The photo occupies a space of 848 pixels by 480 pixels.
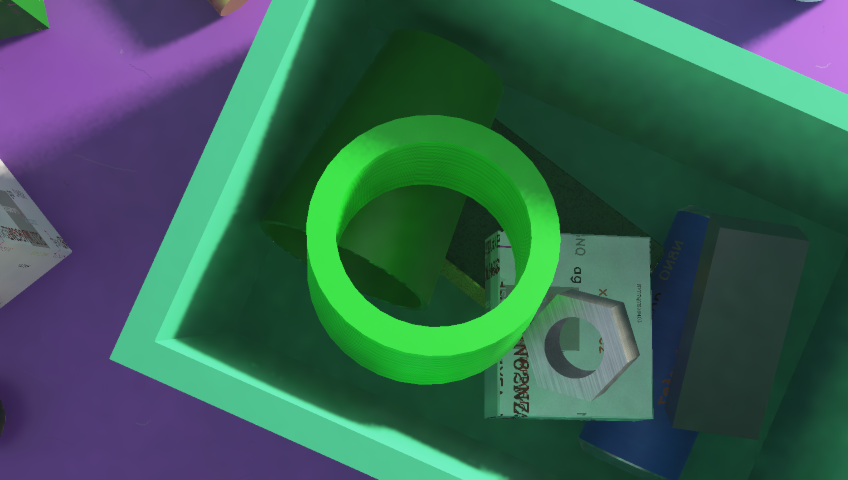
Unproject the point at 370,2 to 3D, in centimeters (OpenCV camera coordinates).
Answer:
(-2.6, -11.4, 68.5)

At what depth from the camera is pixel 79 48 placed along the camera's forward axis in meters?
0.75

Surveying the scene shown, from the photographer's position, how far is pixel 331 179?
553 mm

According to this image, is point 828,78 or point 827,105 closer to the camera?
point 827,105

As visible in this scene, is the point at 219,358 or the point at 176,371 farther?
the point at 219,358

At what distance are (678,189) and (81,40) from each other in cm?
32.3

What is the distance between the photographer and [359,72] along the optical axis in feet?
2.45

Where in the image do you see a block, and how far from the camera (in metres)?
[735, 326], 0.649 metres

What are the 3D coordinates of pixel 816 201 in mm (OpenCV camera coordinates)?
(189, -19, 686)

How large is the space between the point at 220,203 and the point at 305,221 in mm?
74

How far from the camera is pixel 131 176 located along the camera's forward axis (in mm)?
746

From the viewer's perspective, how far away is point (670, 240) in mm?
708

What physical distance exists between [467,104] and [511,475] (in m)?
0.16

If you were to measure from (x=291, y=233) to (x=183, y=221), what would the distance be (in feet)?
0.45

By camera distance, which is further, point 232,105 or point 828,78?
point 828,78

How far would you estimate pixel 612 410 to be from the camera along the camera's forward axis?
24.83 inches

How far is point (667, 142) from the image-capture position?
2.311 ft

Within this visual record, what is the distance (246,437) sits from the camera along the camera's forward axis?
74.0 centimetres
